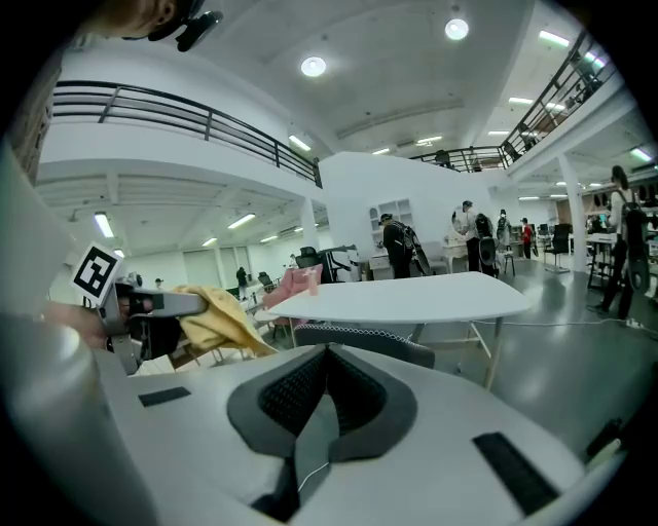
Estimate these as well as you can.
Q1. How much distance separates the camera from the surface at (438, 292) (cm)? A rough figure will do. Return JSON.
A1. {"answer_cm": 64}

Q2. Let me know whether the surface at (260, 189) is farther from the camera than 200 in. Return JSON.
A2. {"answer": false}

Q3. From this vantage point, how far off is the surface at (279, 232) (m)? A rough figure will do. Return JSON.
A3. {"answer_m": 5.87}

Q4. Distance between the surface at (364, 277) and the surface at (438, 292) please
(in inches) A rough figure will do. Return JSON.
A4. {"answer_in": 110}

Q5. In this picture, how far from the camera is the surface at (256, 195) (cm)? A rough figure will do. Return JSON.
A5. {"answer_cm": 313}

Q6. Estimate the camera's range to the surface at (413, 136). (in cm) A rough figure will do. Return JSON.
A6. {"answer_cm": 556}

